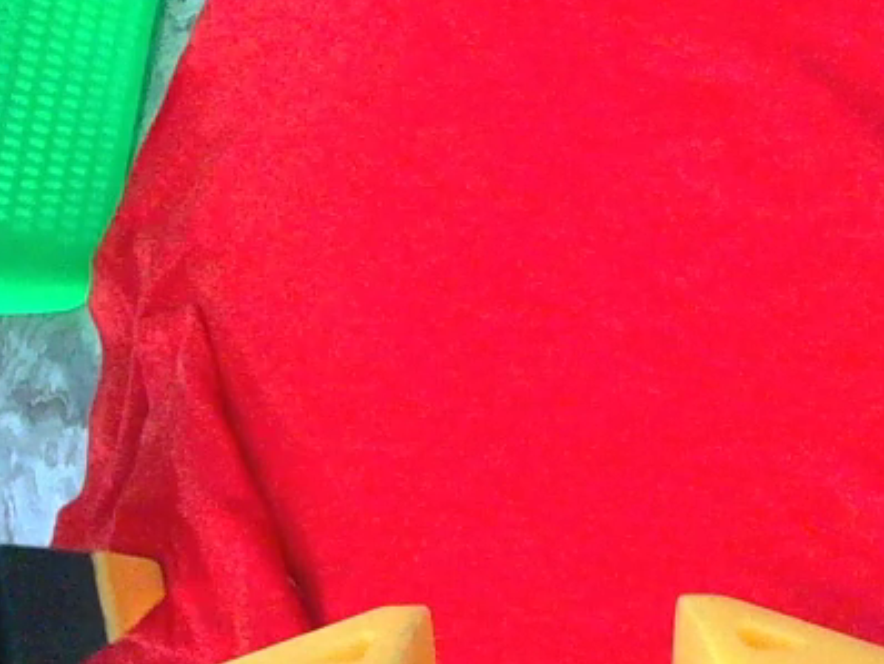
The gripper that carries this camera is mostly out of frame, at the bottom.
(1) For the next grasp on the red cloth at 767,236, shift left or shift right?
Solution: The answer is right.
(2) Robot self-check: advance 70 millimetres in gripper direction; still short of the red cloth at 767,236?
Solution: yes
